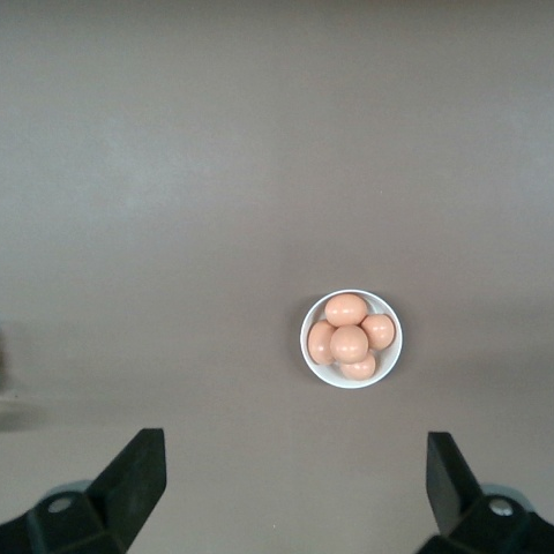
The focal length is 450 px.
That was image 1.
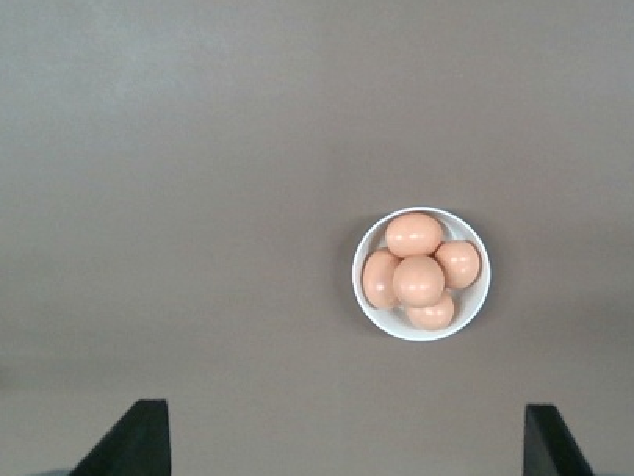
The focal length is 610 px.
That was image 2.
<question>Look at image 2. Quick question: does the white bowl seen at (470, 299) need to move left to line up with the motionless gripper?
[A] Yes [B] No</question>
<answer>A</answer>
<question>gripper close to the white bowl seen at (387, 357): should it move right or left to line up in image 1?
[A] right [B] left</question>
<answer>A</answer>
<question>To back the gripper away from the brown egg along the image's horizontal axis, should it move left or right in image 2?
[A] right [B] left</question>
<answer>B</answer>
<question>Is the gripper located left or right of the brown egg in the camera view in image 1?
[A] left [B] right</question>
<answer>A</answer>
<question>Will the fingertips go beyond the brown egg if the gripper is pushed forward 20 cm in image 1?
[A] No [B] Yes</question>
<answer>A</answer>
